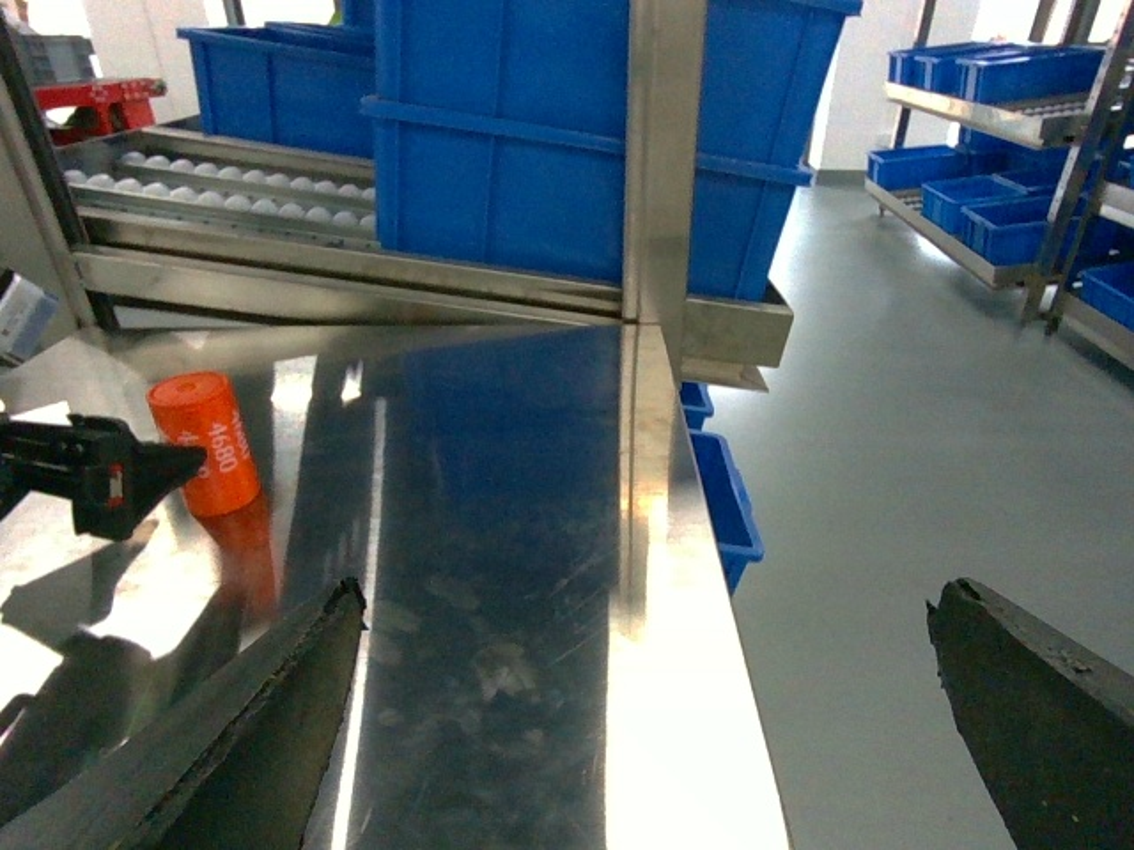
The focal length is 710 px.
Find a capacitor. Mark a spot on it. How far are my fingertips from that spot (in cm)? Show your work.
Where the fingertips would meet: at (643, 599), depth ~ 10.1 cm
Capacitor: at (222, 475), depth ~ 45.0 cm
Ahead = object depth - fingertip depth = 45.0 - 10.1 = 34.9 cm
Right of the fingertips ~ -23.7 cm
Down from the fingertips ~ 0.0 cm
Straight-line distance = sqrt(ahead**2 + right**2 + down**2) = sqrt(34.9**2 + (-23.7)**2 + 0.0**2) = 42.2 cm
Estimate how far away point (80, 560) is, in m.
0.421
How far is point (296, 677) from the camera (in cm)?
8.3
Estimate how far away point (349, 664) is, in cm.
9.8
